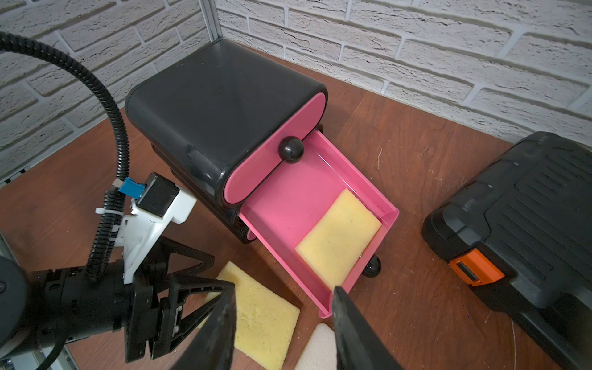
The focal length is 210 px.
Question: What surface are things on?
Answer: A brown wooden surface

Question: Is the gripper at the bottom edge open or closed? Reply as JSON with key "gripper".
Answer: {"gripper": "open"}

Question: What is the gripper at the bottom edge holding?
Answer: It doesn't appear to be holding anything.

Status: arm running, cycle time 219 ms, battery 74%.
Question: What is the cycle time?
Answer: 219 ms

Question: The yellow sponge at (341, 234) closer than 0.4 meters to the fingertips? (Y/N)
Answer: Y

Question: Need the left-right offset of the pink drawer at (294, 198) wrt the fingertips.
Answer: Right 0.011 meters

